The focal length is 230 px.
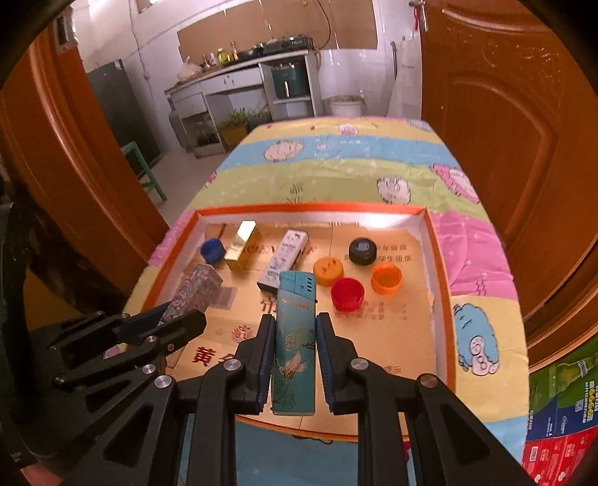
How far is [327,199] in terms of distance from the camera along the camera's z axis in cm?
30.7

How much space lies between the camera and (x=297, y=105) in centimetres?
153.2

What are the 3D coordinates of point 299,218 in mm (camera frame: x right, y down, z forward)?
(3, -51, 275)

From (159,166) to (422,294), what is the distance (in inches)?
107.22

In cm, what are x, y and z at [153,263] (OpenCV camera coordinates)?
(-21.8, 0.4, 29.9)

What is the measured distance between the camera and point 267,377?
0.271 feet

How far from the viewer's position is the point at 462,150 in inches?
21.69

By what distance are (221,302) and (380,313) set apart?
0.158 metres

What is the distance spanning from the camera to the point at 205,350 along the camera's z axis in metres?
0.192

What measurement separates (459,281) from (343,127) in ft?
1.445

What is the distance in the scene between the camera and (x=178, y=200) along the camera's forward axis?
4.825 feet

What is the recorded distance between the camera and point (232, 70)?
3.793 feet

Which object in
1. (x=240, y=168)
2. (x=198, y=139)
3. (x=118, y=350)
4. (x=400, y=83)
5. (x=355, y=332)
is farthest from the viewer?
(x=198, y=139)

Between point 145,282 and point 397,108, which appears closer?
point 145,282

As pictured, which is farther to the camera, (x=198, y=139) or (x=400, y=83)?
(x=198, y=139)

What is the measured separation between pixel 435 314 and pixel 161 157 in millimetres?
3043

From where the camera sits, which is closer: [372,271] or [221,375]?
[221,375]

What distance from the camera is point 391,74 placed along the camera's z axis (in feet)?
4.329

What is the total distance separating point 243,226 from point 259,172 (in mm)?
171

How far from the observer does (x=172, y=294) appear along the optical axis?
248 millimetres

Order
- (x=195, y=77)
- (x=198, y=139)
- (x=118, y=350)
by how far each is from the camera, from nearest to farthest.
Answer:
(x=118, y=350) → (x=195, y=77) → (x=198, y=139)

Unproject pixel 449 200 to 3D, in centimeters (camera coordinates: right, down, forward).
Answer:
(21.8, -8.6, 26.7)

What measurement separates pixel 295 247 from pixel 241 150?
37.6 cm
